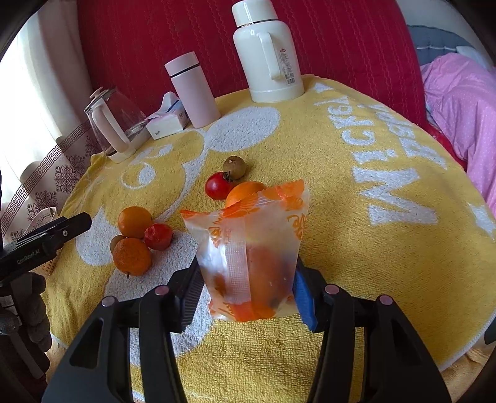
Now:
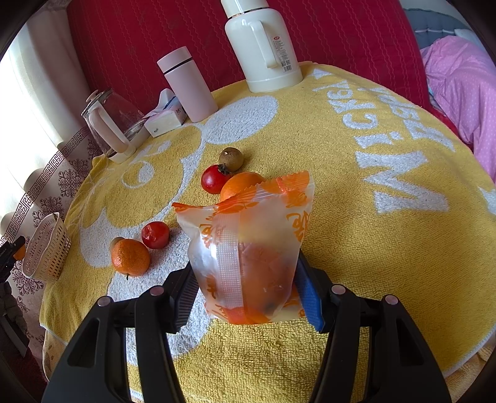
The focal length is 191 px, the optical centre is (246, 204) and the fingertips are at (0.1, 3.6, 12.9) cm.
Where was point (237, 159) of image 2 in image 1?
[240, 168]
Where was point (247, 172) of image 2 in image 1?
[251, 181]
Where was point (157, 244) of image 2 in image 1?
[159, 245]
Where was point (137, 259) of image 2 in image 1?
[139, 258]
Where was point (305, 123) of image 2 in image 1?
[306, 136]
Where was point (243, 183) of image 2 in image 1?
[247, 191]
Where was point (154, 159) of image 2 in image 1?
[155, 161]
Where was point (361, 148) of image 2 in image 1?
[358, 164]
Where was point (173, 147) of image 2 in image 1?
[174, 151]
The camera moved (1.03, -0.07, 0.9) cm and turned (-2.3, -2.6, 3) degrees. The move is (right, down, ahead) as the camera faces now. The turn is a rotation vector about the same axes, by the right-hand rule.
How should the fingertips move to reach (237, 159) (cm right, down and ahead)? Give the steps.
In image 1: (240, 168)
Lens distortion: too large to triangulate
Depth by eye ~ 19.3 cm
Right of the camera = (x - centre x) * depth / focal length = (237 - 246) * 19.3 / 191 = -0.9 cm
Down from the camera = (y - centre y) * depth / focal length = (159 - 204) * 19.3 / 191 = -4.5 cm
Offset = (right, down, depth) - fingertips = (-0.9, -4.5, 19.3) - (0.1, 3.6, 12.9) = (-1.0, -8.1, 6.4) cm
Between the fingers? no
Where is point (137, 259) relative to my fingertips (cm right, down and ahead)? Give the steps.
In image 1: (139, 258)
Lens distortion: too large to triangulate
Depth by eye ~ 14.8 cm
Right of the camera ~ -9.9 cm
Down from the camera ~ 5.0 cm
Offset = (right, down, depth) - fingertips = (-9.9, 5.0, 14.8) - (0.1, 3.6, 12.9) = (-10.0, 1.4, 1.9) cm
Between the fingers? no
